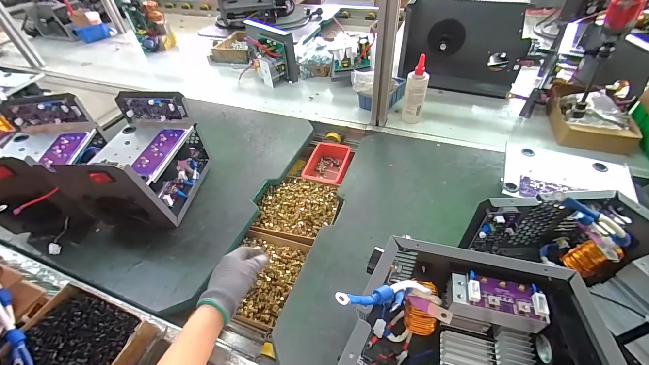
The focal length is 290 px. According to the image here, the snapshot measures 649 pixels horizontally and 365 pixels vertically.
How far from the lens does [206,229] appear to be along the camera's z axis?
22.73 inches

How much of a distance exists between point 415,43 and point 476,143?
1.330 feet

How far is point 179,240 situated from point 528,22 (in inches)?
61.52

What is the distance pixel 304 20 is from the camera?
148.9 centimetres

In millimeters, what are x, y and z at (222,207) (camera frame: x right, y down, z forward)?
(-218, 53, 620)

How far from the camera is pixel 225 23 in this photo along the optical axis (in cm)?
144.0

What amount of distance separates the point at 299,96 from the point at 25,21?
1.639 metres

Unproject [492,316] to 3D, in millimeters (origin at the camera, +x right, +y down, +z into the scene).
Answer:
(226, 180, 388)

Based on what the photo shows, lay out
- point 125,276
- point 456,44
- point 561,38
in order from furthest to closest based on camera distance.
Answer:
point 456,44 > point 561,38 > point 125,276

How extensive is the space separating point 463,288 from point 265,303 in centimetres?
32.7

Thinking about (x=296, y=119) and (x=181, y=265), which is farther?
(x=296, y=119)

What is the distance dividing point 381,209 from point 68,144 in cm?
66.0

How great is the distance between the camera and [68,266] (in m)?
0.544

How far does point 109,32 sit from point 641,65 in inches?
81.64

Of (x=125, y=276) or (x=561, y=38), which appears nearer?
(x=125, y=276)

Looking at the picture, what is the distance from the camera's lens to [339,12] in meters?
1.589

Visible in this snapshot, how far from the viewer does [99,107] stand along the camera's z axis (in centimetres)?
118.0

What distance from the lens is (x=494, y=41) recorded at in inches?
33.52

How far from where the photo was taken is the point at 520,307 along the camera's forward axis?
31.7 centimetres

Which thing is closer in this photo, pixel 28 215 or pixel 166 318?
pixel 166 318

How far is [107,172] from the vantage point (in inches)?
17.39

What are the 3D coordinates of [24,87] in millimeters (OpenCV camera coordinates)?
(-1013, -322, 975)

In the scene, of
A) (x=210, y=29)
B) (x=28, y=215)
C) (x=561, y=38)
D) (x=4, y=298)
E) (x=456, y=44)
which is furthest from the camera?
(x=210, y=29)
